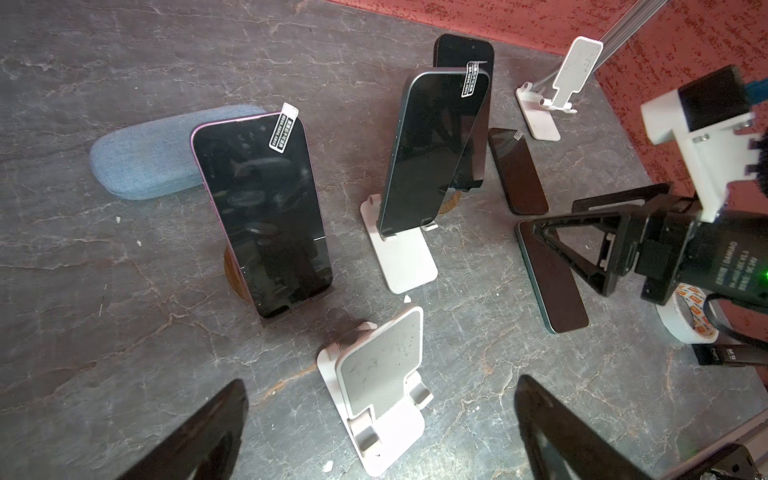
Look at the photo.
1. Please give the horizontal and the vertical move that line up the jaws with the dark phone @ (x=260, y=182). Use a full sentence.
Getting the TCP in line with the dark phone @ (x=260, y=182) takes 0.081 m to the left and 0.036 m up.
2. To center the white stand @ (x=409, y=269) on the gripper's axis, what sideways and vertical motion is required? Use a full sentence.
It's 0.036 m to the right and 0.083 m down in the gripper's frame.
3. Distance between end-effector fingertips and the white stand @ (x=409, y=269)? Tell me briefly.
The white stand @ (x=409, y=269) lies roughly 0.223 m from the fingertips.
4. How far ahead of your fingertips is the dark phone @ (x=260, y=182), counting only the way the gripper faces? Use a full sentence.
The forward distance from the fingertips along the tool axis to the dark phone @ (x=260, y=182) is 0.123 m.
